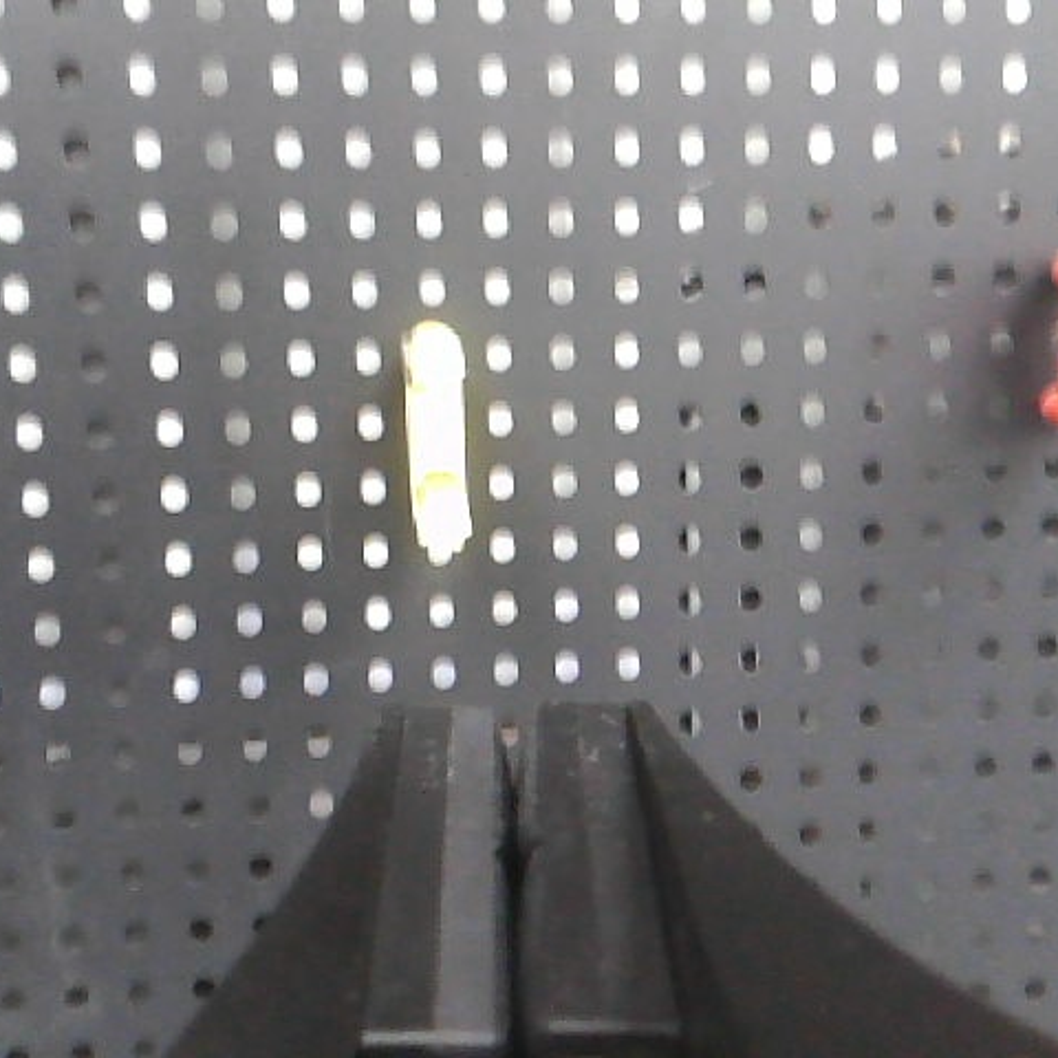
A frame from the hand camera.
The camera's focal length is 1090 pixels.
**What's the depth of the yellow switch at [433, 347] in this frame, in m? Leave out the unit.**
0.254

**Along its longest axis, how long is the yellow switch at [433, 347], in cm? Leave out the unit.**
6.0

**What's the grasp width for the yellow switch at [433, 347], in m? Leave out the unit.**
0.013

